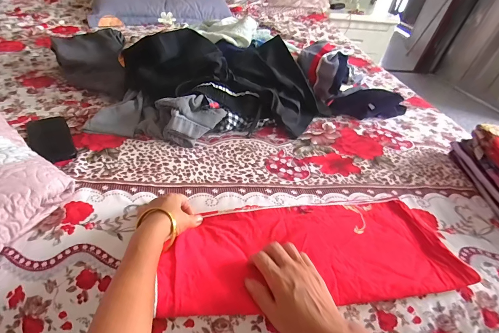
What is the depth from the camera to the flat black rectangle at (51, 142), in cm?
58.0
